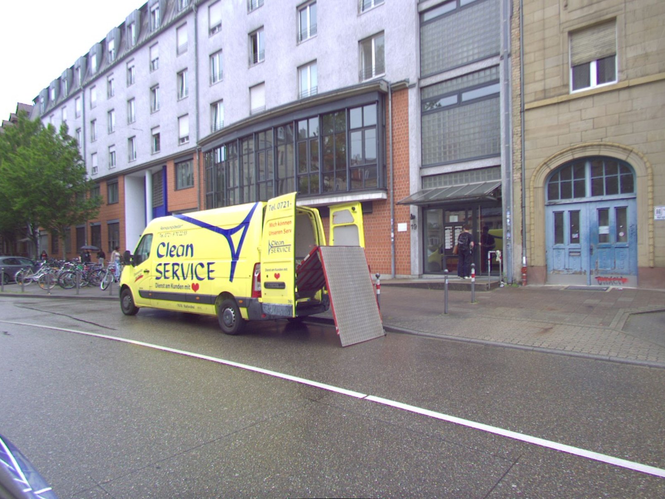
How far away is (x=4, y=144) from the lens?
107 ft

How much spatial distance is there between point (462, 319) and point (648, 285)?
6275 millimetres

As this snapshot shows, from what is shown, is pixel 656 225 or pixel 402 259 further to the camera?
pixel 402 259

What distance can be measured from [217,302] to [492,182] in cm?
990

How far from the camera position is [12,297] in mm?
16187

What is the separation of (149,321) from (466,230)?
9689 mm

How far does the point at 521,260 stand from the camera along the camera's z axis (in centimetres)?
1288

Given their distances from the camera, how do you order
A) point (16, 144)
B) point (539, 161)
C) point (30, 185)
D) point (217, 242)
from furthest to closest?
point (16, 144) > point (30, 185) > point (539, 161) > point (217, 242)

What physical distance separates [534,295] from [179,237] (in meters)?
8.89

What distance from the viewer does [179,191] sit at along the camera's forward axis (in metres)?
26.4

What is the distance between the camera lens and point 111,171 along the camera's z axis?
3324cm

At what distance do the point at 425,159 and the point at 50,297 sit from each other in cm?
1471

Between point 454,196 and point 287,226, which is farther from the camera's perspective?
point 454,196

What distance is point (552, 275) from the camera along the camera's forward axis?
41.2 feet

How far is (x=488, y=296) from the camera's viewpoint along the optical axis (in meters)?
10.8

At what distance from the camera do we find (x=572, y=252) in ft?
40.2

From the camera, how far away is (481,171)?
14.1 metres

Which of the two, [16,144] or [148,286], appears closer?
[148,286]

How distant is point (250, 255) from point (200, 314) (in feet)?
6.68

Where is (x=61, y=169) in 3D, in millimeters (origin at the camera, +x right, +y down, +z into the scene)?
(-18282, -5230, 28254)

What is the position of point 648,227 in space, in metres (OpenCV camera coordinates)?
(8.31, -0.56, 10.77)

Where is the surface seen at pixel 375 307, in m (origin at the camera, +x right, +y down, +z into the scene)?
(0.78, 1.03, 7.49)

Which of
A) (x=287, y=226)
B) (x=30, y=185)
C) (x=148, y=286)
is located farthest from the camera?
(x=30, y=185)
